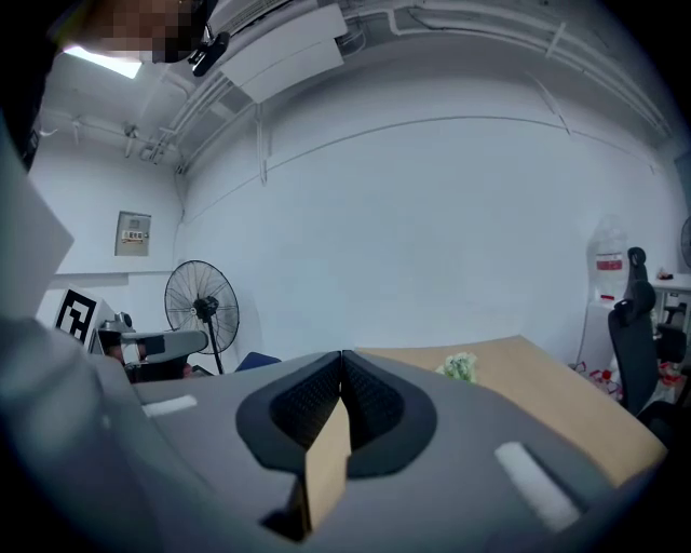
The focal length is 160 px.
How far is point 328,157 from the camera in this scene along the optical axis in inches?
40.94

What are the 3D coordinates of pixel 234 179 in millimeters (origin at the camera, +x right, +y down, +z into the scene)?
(-1097, -935, 1380)

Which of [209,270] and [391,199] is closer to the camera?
[391,199]

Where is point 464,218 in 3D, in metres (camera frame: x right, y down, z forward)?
(0.685, -0.287, 0.754)

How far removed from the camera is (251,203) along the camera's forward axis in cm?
128.4

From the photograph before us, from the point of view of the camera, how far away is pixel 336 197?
1.016m

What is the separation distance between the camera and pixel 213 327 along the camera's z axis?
3.867 feet

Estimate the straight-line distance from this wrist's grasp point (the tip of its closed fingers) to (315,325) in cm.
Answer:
101.5

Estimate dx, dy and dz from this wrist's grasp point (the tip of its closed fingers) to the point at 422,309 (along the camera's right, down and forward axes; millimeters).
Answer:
(457, 163, 724)

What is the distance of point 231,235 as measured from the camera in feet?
4.495

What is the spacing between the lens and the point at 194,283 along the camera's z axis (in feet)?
3.553

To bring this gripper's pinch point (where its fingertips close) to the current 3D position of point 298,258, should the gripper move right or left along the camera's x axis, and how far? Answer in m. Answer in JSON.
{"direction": "left", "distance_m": 0.288}

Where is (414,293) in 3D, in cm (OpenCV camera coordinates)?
(40.2, 12.6, 85.0)

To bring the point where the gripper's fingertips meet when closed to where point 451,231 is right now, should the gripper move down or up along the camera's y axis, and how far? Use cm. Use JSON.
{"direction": "up", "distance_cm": 26.6}

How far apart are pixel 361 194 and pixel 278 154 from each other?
0.901 m

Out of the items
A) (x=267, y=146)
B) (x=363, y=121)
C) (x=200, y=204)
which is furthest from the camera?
(x=200, y=204)

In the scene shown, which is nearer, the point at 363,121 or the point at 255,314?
the point at 363,121

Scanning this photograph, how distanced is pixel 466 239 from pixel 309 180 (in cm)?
108.9

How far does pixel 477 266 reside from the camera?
2.396ft

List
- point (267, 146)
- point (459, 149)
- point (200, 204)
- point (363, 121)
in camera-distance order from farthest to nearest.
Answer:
1. point (200, 204)
2. point (267, 146)
3. point (363, 121)
4. point (459, 149)

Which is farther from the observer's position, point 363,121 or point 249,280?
point 249,280

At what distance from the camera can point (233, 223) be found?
1.362 meters

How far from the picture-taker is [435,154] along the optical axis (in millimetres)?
797

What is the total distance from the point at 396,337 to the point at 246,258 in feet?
4.272

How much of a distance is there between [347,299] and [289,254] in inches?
20.45

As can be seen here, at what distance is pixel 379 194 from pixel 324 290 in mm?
684

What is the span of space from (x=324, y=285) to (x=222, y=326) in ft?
3.351
